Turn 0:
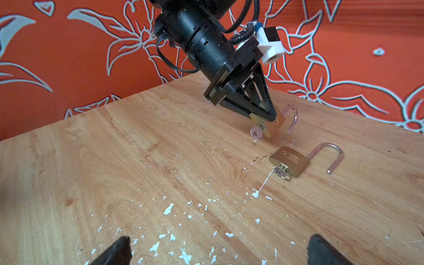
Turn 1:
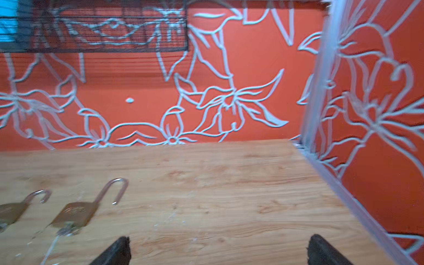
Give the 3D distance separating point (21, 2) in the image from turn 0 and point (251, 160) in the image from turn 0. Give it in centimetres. Close to 65.7 centimetres.
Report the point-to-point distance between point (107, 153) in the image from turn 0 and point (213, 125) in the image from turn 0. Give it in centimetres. 24.9 centimetres or so.
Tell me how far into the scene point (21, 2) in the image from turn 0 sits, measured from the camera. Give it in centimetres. Depth: 47.9 centimetres.
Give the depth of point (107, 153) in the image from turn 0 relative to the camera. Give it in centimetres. Its depth is about 41.9 centimetres.
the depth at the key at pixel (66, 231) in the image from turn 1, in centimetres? It's roughly 33.6 centimetres from the lens.
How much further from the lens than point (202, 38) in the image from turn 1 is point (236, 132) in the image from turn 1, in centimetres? 11.4 centimetres.
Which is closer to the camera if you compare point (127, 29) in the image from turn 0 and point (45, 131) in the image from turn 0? Point (45, 131) in the image from turn 0 sits closer.
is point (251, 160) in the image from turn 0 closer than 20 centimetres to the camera No
